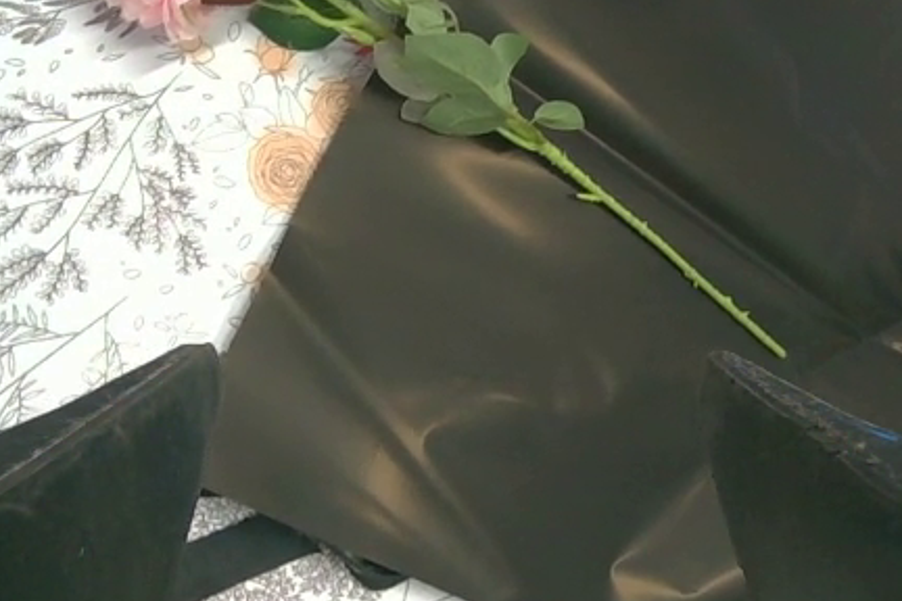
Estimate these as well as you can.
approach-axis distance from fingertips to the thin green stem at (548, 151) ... 0.242 meters
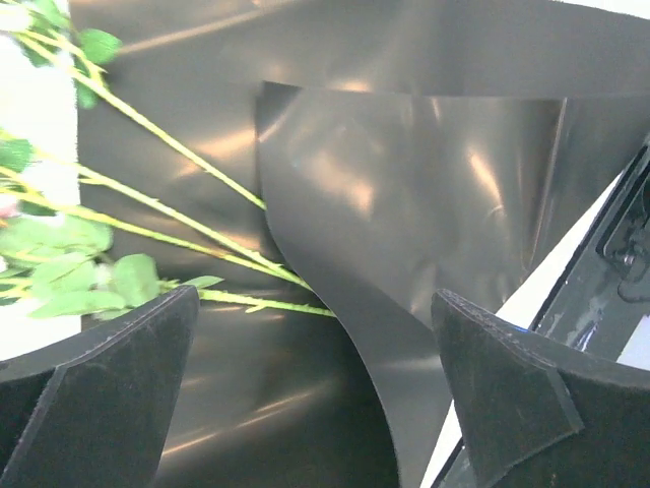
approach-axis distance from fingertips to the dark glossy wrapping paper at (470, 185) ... 0.197 meters
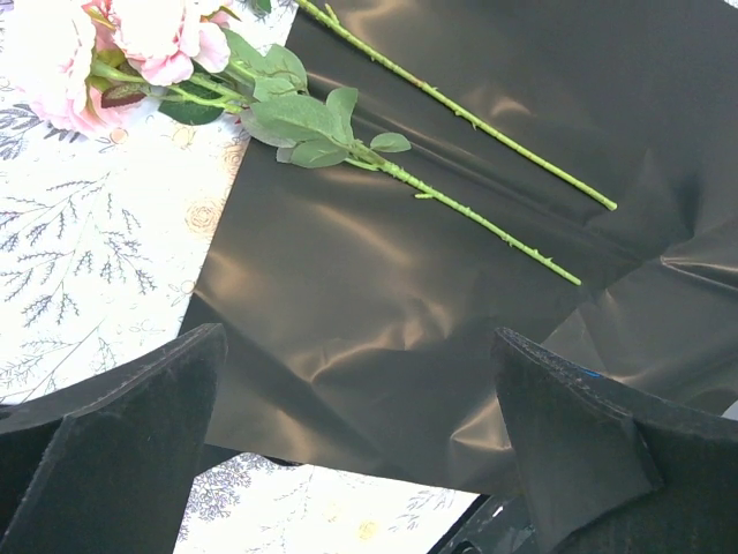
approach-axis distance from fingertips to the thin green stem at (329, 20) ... 0.261 meters
